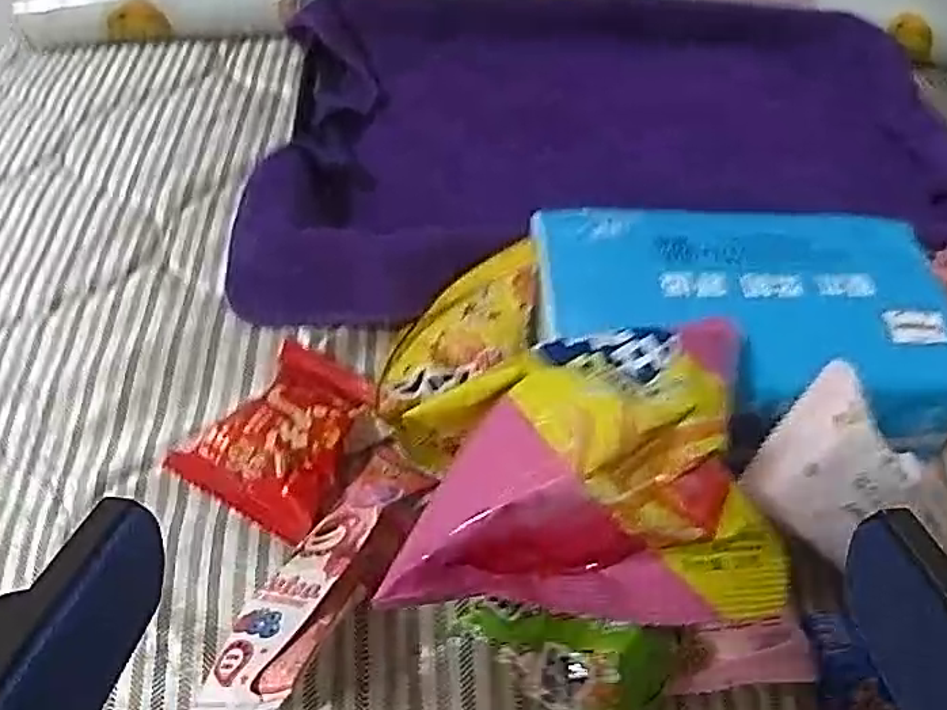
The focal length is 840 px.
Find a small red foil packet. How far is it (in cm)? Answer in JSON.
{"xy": [273, 450], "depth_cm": 25.6}
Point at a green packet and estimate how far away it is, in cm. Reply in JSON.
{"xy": [581, 676], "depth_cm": 19.2}
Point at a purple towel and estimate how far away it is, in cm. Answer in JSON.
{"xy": [626, 110], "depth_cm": 43.9}
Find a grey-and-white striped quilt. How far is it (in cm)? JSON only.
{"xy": [53, 216], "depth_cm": 36.2}
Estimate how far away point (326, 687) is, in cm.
22.5
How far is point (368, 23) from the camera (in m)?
0.45
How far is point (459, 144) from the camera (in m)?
0.41
